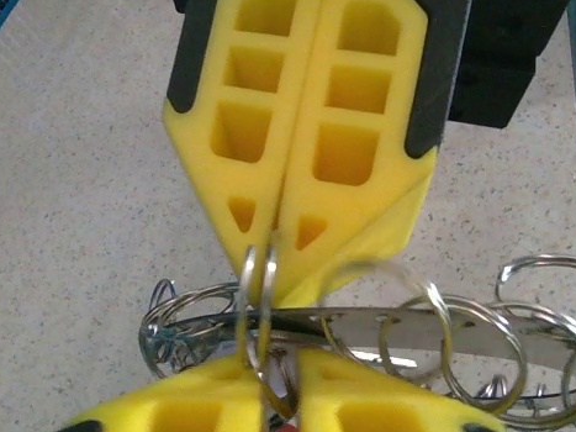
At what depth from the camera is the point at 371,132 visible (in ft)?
0.274

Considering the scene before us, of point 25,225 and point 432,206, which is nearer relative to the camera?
point 432,206

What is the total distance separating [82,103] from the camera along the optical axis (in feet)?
1.715

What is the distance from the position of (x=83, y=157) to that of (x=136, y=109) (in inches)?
2.87

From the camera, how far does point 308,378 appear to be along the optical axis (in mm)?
77

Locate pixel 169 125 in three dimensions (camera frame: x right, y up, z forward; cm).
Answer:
(-2.2, 1.7, 8.9)

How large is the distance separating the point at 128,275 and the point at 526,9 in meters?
0.350

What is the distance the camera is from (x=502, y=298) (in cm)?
30.5

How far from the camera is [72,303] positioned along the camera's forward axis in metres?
0.396

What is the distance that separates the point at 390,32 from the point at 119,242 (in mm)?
368

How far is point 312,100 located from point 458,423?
0.181 ft

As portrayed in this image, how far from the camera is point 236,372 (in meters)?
0.080

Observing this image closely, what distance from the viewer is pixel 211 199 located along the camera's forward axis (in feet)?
0.281

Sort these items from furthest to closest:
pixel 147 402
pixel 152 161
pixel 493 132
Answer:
pixel 152 161 → pixel 493 132 → pixel 147 402

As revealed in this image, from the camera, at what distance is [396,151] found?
0.082 meters

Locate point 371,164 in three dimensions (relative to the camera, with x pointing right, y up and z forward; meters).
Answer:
(0.016, 0.010, 0.090)

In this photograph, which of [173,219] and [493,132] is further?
[173,219]

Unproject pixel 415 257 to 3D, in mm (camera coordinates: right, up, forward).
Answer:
(87, -28, 334)

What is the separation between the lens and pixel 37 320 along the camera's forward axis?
1.301ft

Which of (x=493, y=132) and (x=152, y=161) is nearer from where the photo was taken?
(x=493, y=132)

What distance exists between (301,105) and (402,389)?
0.050m

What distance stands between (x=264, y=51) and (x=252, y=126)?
0.014 m

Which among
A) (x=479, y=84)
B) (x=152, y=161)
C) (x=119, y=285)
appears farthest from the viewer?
(x=152, y=161)
